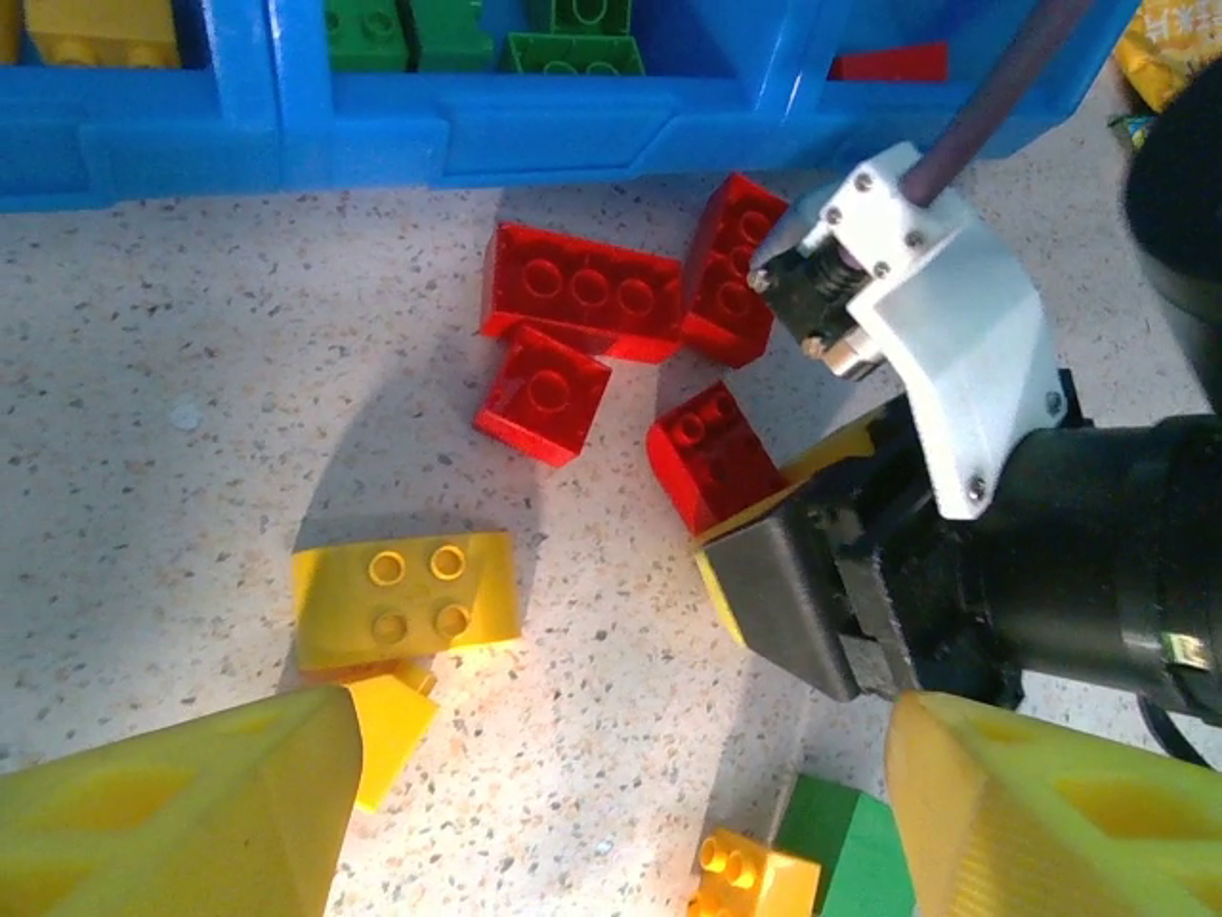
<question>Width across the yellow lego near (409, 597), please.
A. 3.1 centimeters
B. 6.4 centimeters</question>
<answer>A.</answer>
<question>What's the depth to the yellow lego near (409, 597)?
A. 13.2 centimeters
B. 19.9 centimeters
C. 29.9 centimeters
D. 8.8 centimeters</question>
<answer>B.</answer>
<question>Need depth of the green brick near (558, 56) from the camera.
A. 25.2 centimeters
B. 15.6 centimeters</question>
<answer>A.</answer>
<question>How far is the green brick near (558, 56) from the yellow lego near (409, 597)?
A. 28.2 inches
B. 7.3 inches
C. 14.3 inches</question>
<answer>B.</answer>
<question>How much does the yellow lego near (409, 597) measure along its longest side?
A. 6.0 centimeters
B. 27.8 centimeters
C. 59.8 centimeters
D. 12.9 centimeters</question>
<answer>A.</answer>
